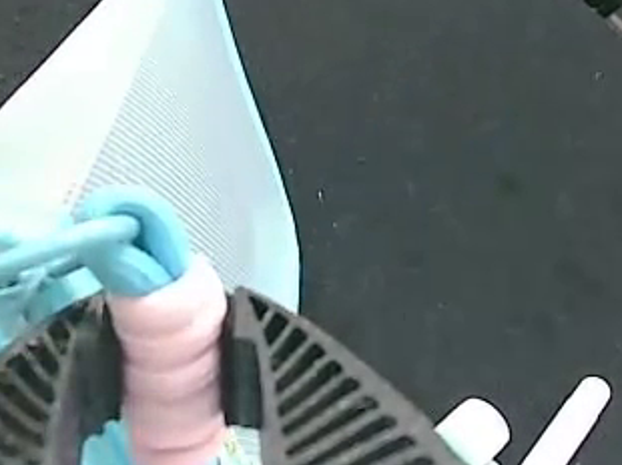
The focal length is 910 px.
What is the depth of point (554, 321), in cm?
35.7
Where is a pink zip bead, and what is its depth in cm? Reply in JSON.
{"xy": [171, 379], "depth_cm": 12.7}
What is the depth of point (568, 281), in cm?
36.7
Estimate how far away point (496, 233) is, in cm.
37.0
